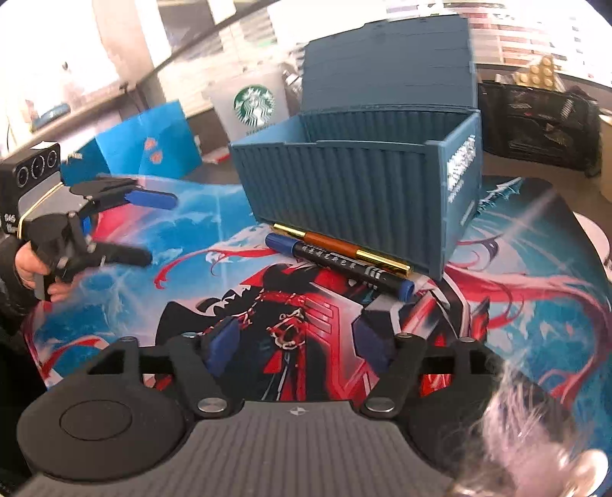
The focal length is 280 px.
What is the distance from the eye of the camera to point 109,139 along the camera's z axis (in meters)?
0.46

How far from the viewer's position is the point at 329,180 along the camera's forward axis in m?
0.21

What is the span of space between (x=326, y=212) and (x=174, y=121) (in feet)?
1.92

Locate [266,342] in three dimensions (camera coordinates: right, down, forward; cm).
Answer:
(-1.9, 5.9, 18.5)

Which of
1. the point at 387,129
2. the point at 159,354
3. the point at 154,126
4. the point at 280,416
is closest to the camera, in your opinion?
the point at 280,416

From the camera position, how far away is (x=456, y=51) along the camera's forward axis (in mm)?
175

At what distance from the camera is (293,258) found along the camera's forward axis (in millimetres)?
252

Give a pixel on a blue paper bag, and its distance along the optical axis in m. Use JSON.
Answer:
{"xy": [149, 141], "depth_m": 0.559}

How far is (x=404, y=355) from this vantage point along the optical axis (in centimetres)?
7.7

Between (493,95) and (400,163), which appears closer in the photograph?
(400,163)

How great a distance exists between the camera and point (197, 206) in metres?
0.44

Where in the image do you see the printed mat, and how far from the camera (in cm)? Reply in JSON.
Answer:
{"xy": [160, 248], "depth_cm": 35.4}

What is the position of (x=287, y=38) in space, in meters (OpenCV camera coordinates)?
(-0.017, -0.473, 0.496)

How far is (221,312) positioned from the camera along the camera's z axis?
0.22 metres

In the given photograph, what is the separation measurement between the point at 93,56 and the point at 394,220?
1296mm

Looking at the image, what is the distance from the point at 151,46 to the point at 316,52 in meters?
0.88

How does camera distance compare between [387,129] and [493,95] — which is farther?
[493,95]

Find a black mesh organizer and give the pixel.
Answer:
(535,126)

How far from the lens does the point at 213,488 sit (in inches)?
1.29

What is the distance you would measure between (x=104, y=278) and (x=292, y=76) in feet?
1.48

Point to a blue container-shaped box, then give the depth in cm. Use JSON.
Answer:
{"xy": [355, 191], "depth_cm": 19.6}
